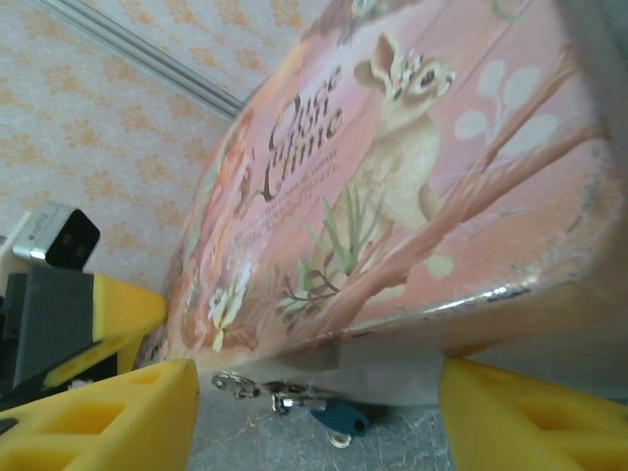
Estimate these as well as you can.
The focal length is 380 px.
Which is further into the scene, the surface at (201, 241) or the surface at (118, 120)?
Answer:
the surface at (118, 120)
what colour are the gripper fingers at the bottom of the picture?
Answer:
they're bright yellow.
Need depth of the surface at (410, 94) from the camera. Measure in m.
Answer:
0.10 m
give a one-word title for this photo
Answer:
storytime
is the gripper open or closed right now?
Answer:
it's open
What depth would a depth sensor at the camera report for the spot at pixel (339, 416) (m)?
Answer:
0.16 m
